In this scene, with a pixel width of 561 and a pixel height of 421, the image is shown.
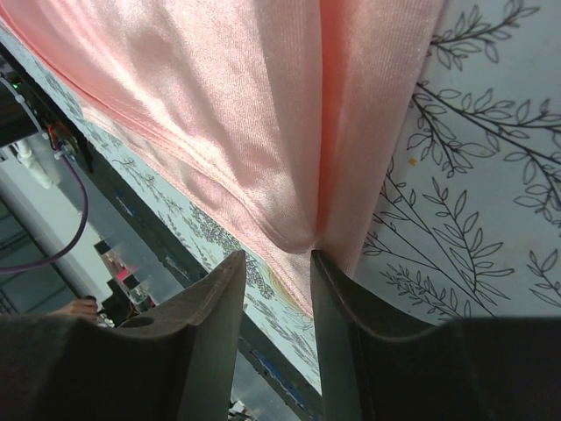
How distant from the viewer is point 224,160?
156 millimetres

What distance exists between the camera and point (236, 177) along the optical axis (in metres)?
0.156

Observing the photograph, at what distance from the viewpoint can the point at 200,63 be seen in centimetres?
12.7

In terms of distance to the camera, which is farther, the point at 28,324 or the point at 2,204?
the point at 2,204

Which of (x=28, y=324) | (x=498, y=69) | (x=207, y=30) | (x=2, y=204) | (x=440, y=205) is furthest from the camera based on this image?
(x=2, y=204)

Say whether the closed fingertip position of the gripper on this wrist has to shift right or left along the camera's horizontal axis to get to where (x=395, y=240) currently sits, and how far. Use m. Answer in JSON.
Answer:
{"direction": "right", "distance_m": 0.039}

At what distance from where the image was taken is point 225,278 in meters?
0.106

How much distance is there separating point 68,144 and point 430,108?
1.358 ft

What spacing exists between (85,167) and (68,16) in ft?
0.884

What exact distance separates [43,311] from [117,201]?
2037 millimetres

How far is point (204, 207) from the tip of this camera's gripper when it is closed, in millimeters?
70

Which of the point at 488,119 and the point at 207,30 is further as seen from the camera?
the point at 207,30

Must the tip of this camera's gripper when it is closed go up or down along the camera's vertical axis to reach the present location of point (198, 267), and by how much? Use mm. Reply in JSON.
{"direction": "down", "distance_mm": 30}

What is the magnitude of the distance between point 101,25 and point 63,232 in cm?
243.6

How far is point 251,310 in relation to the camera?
0.885 ft

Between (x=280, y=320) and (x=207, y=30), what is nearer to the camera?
(x=207, y=30)

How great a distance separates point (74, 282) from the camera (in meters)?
2.095

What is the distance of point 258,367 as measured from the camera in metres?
0.372

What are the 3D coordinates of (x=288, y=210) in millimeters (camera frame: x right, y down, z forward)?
(3, -1, 140)

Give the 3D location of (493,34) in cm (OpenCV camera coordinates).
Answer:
(3.9, -3.3, 6.2)

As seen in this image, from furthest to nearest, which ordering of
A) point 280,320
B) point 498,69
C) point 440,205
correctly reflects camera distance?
1. point 280,320
2. point 440,205
3. point 498,69

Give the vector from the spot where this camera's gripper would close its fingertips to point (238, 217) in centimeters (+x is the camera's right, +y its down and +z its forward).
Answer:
(-2.0, -1.8, 3.1)

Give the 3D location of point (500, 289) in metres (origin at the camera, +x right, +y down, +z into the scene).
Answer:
(0.060, 0.021, 0.094)

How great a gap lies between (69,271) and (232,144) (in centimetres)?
238.8

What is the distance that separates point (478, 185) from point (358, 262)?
0.197 ft

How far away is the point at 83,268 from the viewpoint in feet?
7.020

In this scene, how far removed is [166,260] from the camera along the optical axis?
1.217 ft
